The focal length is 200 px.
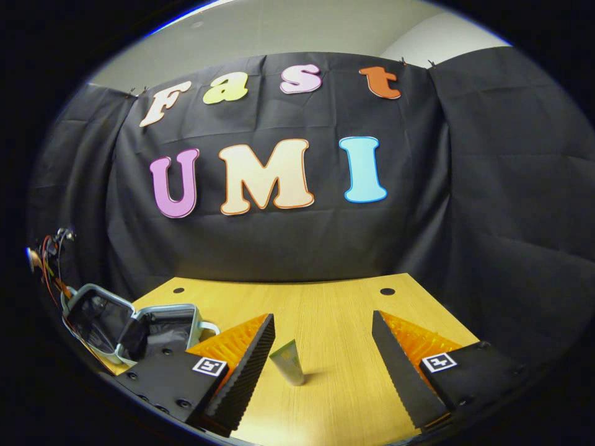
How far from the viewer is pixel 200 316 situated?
0.46m

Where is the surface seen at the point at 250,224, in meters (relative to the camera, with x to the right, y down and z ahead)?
(-0.182, 0.006, 0.762)

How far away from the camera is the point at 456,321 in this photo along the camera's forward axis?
1.156 feet

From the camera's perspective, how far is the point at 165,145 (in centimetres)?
75.9

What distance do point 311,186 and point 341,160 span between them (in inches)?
6.74

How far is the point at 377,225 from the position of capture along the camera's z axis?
0.73 meters

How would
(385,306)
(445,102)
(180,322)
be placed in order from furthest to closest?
(445,102) → (385,306) → (180,322)

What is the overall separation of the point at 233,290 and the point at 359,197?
25.64 inches

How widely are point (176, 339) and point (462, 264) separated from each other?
3.607 feet

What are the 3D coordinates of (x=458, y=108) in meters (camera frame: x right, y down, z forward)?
(0.747, -0.660, 0.570)

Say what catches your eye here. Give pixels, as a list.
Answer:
- skin care tube (287,362)

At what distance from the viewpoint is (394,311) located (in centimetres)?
49.8

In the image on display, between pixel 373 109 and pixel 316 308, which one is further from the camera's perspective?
pixel 373 109

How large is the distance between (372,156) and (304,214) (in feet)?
1.25

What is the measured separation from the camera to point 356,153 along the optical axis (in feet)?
2.37

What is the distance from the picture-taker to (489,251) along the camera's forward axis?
50.3 centimetres

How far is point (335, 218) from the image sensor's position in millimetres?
741

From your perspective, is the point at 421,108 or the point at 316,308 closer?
the point at 316,308
